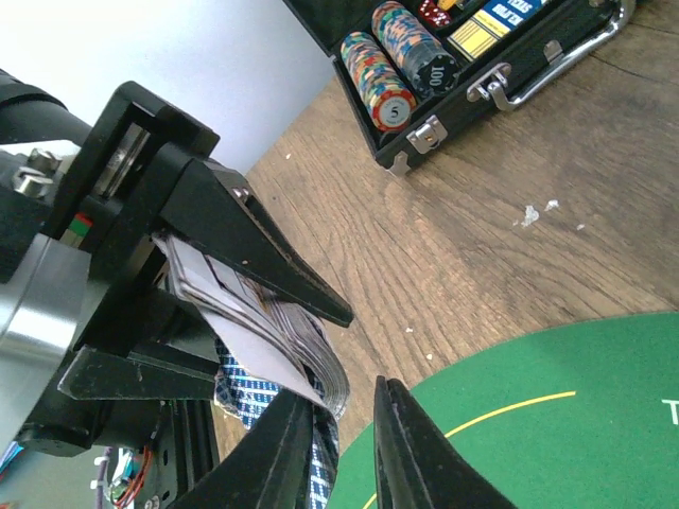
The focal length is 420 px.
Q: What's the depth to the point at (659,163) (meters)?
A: 0.238
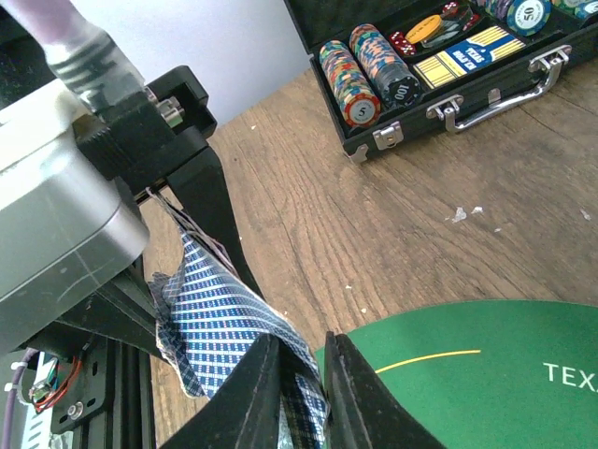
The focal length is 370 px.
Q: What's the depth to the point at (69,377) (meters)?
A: 0.380
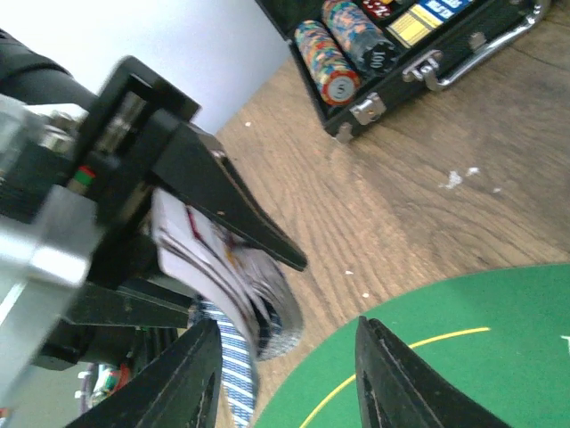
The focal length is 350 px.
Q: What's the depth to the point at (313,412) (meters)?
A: 0.265
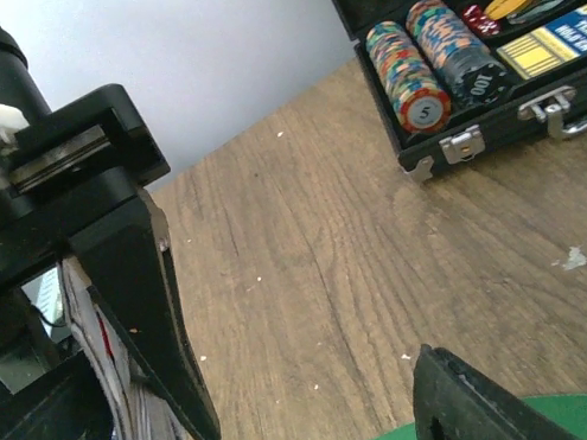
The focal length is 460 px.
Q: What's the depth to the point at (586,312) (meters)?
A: 0.261
